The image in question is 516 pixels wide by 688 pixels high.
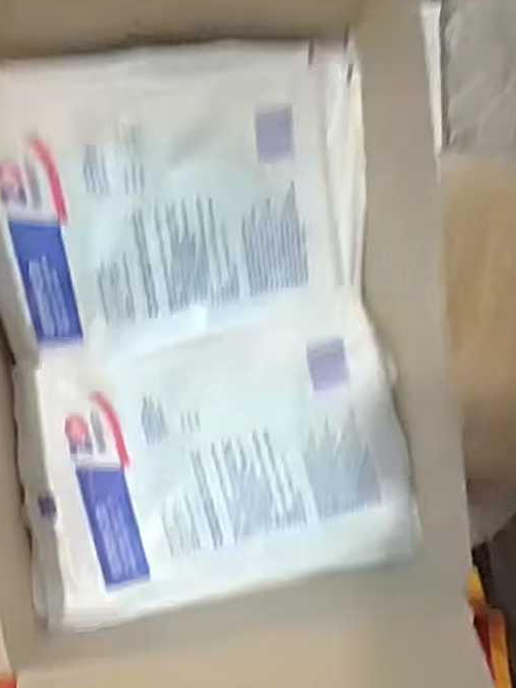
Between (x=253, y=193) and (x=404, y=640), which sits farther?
(x=253, y=193)

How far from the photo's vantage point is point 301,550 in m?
0.39

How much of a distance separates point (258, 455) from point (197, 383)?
4.7 centimetres

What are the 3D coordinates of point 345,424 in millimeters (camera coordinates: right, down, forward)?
(44, 41, 397)

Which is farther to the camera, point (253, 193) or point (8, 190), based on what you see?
point (253, 193)

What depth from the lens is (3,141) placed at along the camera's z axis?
37.0 cm

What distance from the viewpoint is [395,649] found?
0.995 ft

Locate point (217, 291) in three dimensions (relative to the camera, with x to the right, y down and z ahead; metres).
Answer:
(-0.021, -0.025, 0.407)

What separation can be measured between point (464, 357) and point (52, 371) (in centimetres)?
26.2

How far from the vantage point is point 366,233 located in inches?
16.99

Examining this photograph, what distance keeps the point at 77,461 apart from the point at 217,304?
106mm

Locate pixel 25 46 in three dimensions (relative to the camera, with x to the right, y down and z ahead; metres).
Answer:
(-0.101, -0.126, 0.360)

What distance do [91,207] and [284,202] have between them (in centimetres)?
9.6

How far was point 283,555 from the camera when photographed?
1.261ft

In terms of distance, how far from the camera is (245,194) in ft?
1.32

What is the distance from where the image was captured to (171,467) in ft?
1.26

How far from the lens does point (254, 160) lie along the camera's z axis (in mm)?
402

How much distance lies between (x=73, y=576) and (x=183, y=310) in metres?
0.14

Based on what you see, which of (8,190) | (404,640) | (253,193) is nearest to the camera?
(404,640)

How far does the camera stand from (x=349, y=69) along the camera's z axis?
1.350 feet

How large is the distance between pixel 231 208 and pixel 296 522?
0.516 ft

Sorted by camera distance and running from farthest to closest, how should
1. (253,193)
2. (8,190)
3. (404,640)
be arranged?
(253,193) > (8,190) > (404,640)

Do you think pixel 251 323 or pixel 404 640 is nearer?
pixel 404 640
